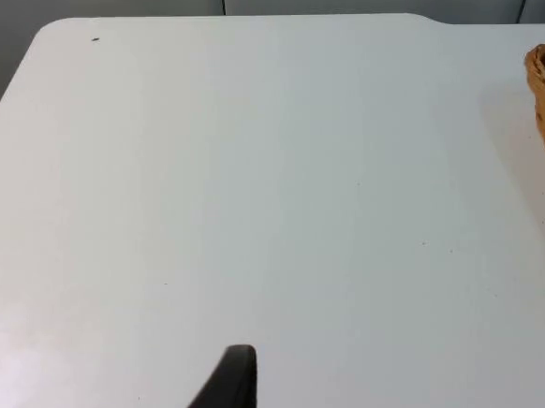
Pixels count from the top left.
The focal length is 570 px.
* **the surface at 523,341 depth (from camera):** 0.412 meters
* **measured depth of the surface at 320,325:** 0.414 meters
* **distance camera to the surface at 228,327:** 0.409 meters
